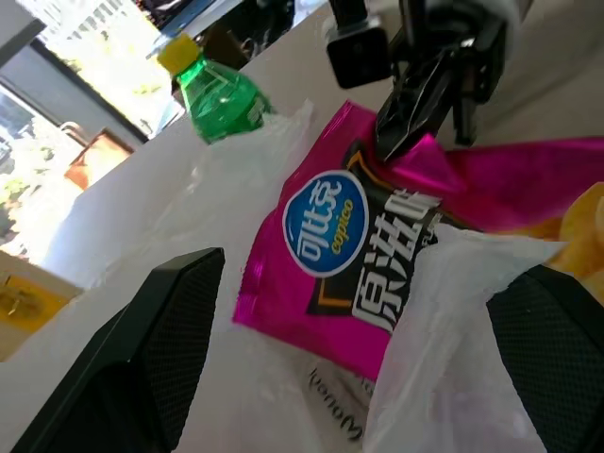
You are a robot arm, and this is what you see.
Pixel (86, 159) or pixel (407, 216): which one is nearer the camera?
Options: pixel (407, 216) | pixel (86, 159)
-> pixel (407, 216)
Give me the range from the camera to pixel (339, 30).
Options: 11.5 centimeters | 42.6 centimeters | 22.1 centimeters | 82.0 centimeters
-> 22.1 centimeters
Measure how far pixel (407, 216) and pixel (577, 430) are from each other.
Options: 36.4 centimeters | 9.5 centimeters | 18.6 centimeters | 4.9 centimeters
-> 9.5 centimeters
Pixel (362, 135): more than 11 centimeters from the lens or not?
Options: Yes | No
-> Yes
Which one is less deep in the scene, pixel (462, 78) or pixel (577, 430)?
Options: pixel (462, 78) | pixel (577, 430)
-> pixel (577, 430)
